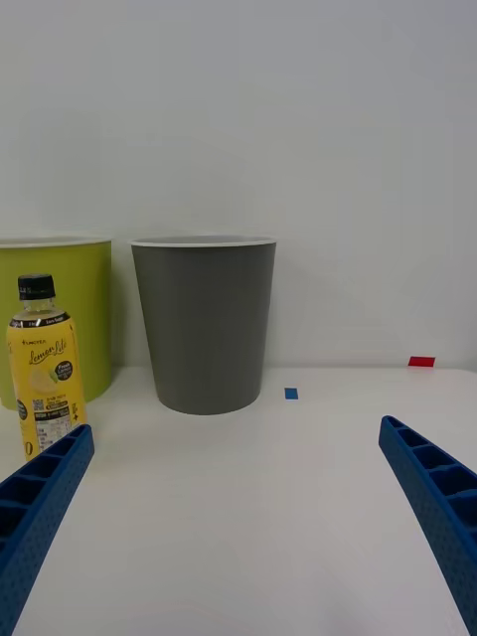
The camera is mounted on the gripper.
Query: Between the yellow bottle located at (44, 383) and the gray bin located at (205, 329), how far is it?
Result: around 19.3 centimeters
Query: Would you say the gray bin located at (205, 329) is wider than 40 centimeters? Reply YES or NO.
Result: NO
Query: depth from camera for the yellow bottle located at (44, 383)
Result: around 36.9 centimeters
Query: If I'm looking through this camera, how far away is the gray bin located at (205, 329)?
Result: around 48.9 centimeters
